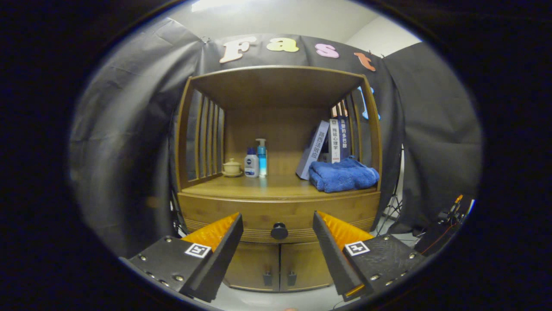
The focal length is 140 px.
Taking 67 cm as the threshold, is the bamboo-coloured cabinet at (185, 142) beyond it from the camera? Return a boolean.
false
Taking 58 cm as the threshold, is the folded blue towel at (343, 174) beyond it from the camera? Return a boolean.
false
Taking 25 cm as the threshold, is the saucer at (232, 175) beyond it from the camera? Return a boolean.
true
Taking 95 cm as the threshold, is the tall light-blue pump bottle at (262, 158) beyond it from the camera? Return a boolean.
false
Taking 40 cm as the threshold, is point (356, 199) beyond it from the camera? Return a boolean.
false
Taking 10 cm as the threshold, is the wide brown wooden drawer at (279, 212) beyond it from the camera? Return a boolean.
true
